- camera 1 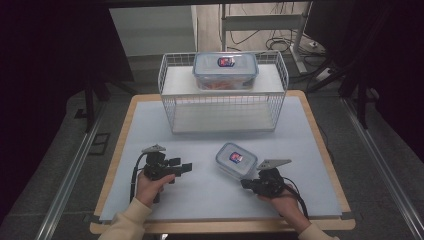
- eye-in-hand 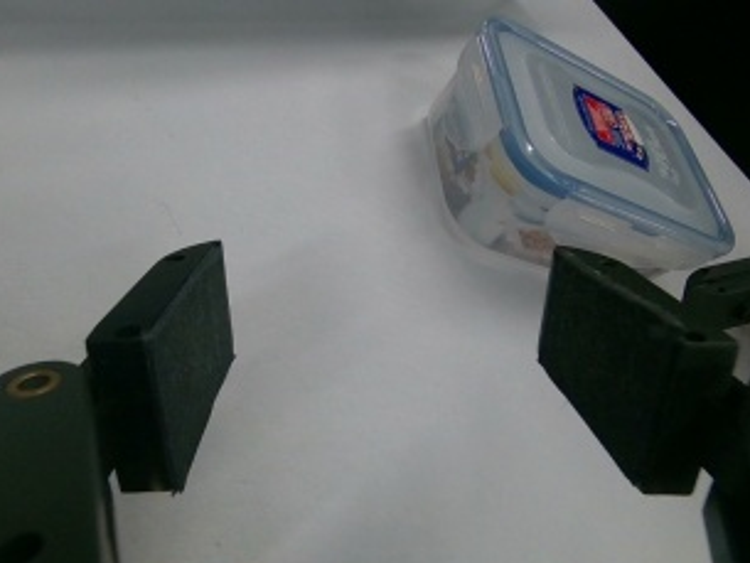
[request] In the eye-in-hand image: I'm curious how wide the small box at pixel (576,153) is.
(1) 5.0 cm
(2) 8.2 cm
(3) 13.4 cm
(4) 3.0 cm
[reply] 3
